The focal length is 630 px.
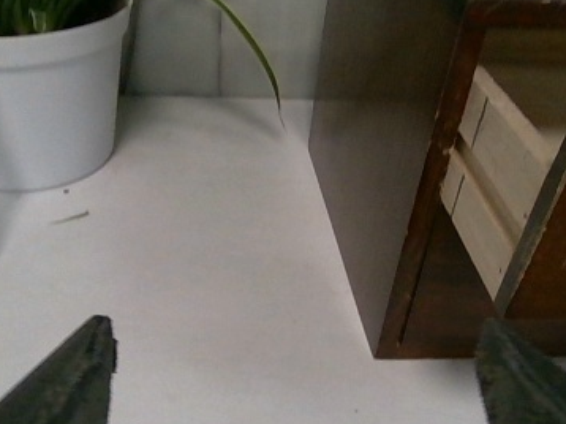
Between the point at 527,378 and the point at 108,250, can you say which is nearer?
the point at 527,378

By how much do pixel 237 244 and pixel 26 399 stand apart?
377mm

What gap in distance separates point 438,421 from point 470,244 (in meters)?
0.117

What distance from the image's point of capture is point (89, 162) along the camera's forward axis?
1.638 feet

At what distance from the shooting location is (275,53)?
1.997 ft

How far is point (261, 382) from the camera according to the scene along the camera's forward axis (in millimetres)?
346

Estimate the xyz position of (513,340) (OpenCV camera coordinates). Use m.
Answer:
(0.033, 0.019, 0.093)

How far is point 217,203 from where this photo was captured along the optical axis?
493 millimetres

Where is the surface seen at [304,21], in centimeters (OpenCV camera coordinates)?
(1.9, -17.7, 59.1)

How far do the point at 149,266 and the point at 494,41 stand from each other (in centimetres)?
25.5

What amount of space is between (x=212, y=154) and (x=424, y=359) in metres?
0.271

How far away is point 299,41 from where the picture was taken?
0.603 m

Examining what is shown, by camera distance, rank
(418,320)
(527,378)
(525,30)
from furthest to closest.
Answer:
(418,320), (525,30), (527,378)

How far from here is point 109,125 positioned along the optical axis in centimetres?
51.0

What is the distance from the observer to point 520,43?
27.5 cm

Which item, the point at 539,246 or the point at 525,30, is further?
the point at 525,30

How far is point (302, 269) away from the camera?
17.08 inches

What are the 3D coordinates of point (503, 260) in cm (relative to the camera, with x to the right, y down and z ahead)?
(8.0, 1.8, 23.6)

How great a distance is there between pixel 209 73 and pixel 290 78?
80mm

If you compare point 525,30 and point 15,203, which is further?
point 15,203

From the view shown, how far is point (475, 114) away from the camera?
26.8 centimetres

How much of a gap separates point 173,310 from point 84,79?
7.36 inches

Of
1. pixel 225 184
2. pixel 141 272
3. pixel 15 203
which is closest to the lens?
pixel 141 272
